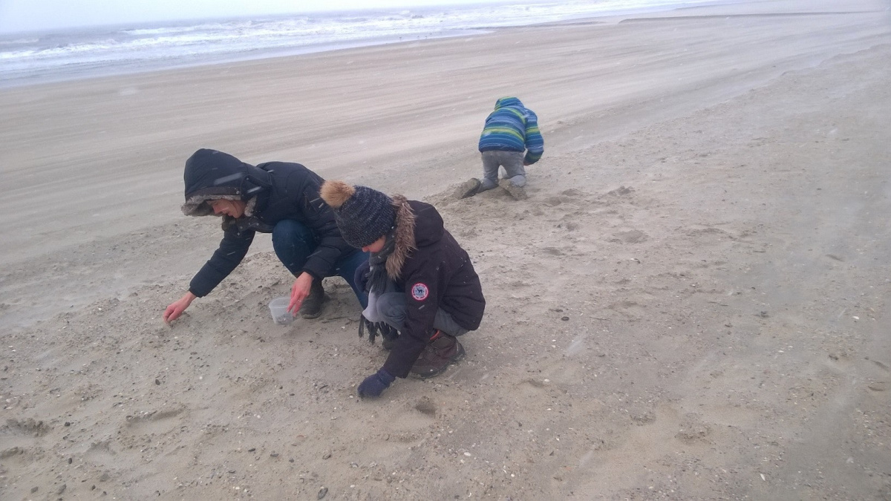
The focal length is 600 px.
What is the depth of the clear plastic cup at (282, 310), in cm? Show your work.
Edge pixels: (281, 296), (281, 324)
Actual span ≈ 18.5 cm
Span in the image = 324 - 296 = 28 px
Distance = focal length · actual span / span in the image = 600 · 18.5 / 28 = 396.4 cm
